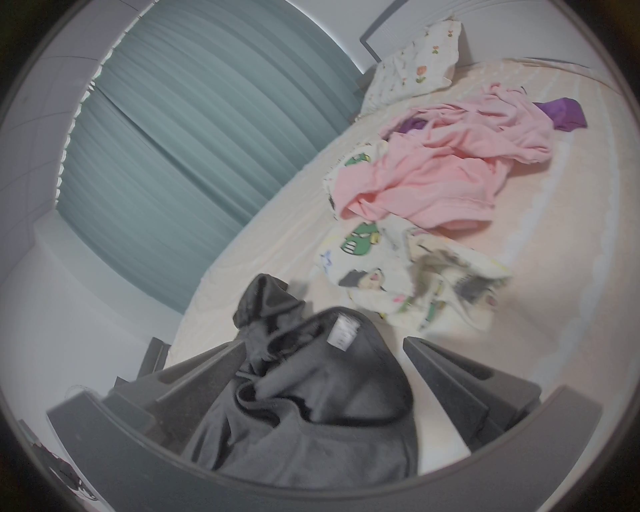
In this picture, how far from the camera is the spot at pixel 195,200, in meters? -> The spot at pixel 195,200 sits about 1.276 m away.
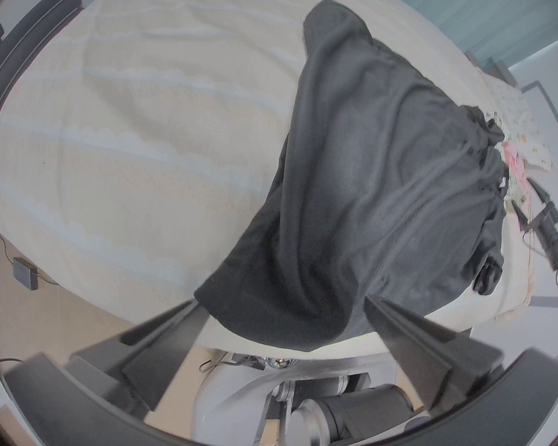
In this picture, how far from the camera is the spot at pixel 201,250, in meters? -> The spot at pixel 201,250 sits about 0.112 m away.
